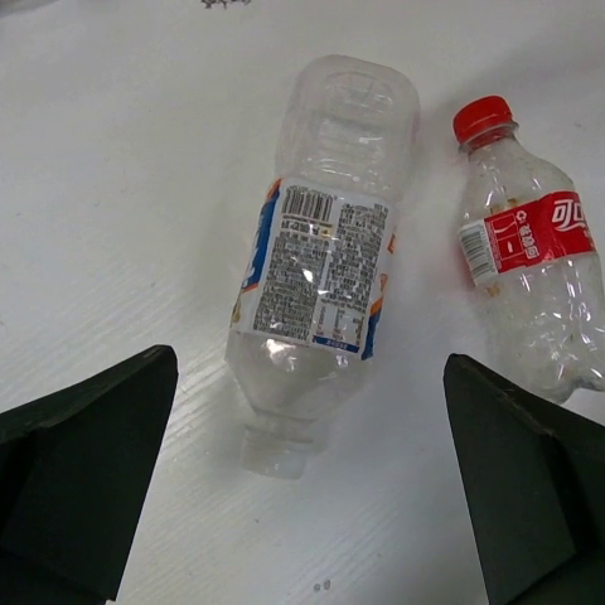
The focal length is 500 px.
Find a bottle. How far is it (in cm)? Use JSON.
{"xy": [306, 314], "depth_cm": 20.7}
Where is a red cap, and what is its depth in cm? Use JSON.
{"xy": [488, 112], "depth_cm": 25.6}
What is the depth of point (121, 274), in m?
0.262
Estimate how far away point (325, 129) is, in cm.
22.5
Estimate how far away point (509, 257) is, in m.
0.238
